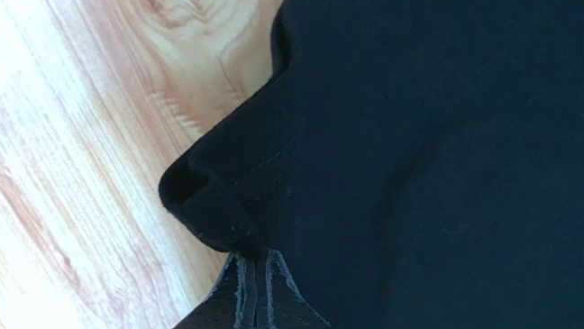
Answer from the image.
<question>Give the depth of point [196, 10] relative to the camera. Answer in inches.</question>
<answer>8.8 in</answer>
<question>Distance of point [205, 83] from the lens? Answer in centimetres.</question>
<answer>23.0 cm</answer>
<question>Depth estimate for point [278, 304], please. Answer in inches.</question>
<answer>4.1 in</answer>
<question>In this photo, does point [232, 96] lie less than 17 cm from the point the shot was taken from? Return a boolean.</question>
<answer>false</answer>
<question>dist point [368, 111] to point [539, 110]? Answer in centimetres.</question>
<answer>8.2 cm</answer>
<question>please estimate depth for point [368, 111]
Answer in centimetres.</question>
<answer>24.7 cm</answer>
